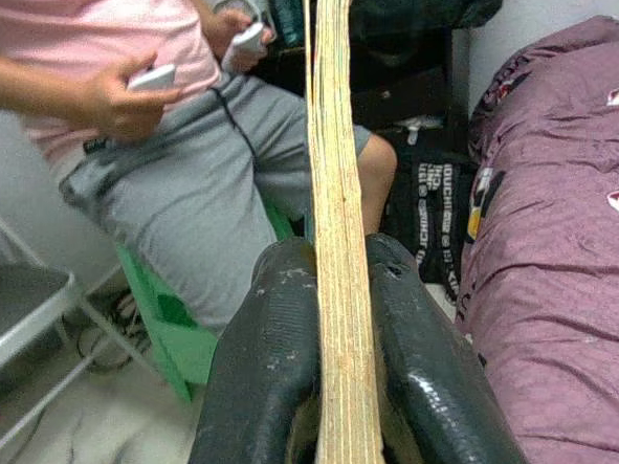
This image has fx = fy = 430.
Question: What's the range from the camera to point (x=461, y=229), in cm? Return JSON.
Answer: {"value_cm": 114.2}

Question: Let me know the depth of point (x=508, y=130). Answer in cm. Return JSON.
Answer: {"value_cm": 98.8}

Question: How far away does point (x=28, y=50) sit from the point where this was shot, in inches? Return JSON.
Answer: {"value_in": 23.3}

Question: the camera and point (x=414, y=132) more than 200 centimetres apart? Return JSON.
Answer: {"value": false}

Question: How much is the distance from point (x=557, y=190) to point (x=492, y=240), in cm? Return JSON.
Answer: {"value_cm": 15.3}

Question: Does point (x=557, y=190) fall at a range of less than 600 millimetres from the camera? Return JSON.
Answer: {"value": false}

